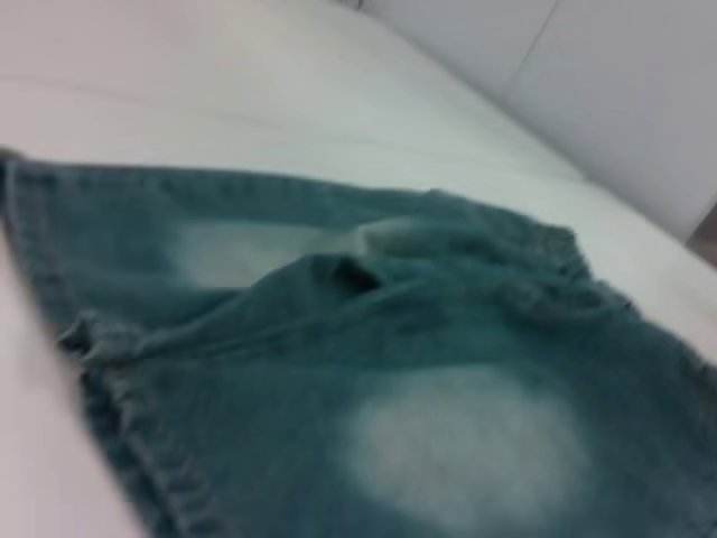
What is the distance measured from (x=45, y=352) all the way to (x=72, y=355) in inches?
0.49

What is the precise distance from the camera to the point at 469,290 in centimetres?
44.9

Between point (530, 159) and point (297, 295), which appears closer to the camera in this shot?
point (297, 295)

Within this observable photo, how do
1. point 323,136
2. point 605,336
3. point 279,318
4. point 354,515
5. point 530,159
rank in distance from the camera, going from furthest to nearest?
1. point 530,159
2. point 323,136
3. point 605,336
4. point 279,318
5. point 354,515

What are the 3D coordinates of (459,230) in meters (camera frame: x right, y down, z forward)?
(0.079, -0.032, 0.501)

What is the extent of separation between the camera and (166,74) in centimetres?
60.2

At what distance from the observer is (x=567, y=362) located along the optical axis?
44.5 centimetres

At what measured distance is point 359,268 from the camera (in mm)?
372

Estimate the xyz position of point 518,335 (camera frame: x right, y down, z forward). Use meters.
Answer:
(0.109, 0.041, 0.447)

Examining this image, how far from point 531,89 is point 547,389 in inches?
32.53

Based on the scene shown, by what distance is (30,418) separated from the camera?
0.808 ft

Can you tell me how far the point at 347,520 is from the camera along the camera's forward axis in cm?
26.2

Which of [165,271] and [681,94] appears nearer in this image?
[165,271]

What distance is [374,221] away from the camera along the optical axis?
0.50 m

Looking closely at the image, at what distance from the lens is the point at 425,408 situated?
343 millimetres

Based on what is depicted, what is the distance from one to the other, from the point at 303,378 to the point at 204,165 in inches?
8.74

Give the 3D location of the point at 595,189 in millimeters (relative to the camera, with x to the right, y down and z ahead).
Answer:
(335, -115, 944)

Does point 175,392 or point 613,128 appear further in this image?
point 613,128

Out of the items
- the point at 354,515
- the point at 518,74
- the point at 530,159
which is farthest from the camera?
the point at 518,74

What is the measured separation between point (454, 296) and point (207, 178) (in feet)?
0.59

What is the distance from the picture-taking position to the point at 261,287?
0.32 metres

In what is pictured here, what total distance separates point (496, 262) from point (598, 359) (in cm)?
10.6

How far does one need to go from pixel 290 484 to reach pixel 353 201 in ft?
0.97
